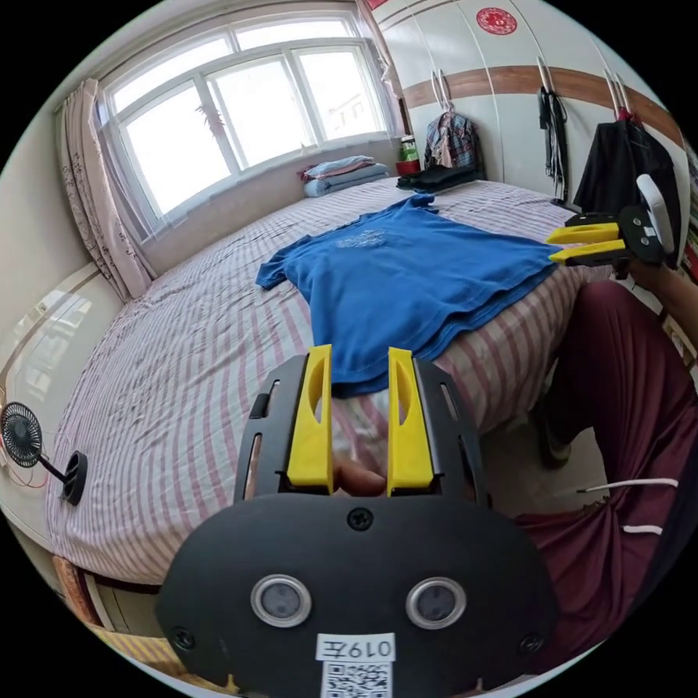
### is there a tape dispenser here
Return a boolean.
false

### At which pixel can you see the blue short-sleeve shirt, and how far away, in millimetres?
(413,273), 519 millimetres

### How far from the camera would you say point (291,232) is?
1209 millimetres

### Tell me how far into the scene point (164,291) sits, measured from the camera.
1420 millimetres

